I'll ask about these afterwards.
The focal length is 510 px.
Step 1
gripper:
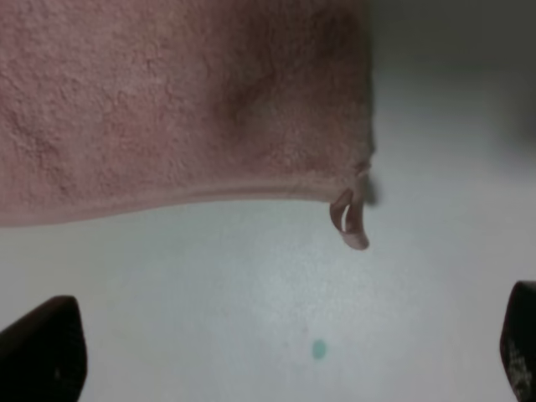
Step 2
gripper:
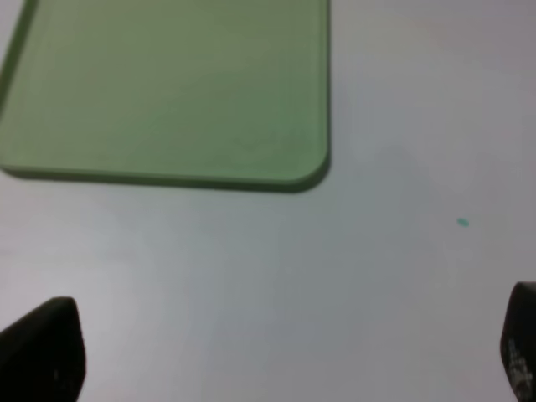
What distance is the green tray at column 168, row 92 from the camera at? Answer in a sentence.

Measured from the camera, the green tray at column 168, row 92 is 0.391 meters away.

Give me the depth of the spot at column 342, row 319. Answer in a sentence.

From the look of it, the spot at column 342, row 319 is 0.323 meters from the camera.

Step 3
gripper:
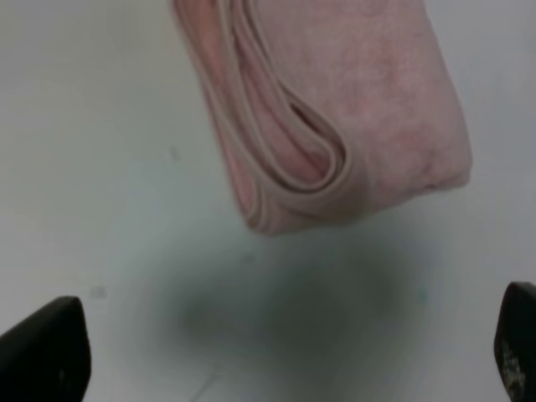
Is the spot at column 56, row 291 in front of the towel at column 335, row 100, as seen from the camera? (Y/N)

Y

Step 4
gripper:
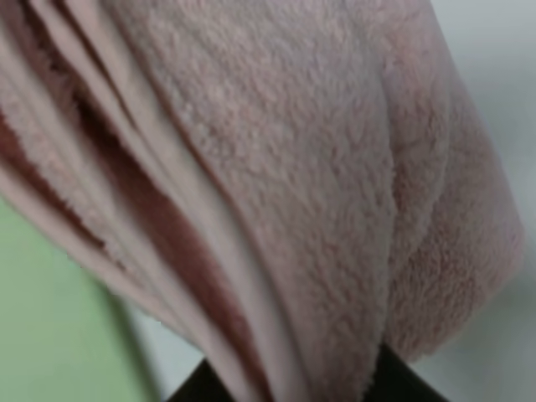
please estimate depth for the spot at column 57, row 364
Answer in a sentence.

The spot at column 57, row 364 is at a depth of 0.195 meters.

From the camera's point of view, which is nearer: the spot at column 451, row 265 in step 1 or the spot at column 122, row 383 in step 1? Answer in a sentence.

Between the spot at column 451, row 265 in step 1 and the spot at column 122, row 383 in step 1, the one closer to the camera is the spot at column 451, row 265 in step 1.

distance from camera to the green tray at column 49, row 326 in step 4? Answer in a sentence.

From the look of it, the green tray at column 49, row 326 in step 4 is 0.192 meters from the camera.

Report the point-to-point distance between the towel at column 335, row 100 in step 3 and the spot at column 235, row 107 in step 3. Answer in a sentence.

The 3D distance between the towel at column 335, row 100 in step 3 and the spot at column 235, row 107 in step 3 comes to 0.072 meters.

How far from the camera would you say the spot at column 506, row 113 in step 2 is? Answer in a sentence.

The spot at column 506, row 113 in step 2 is at a depth of 0.403 meters.

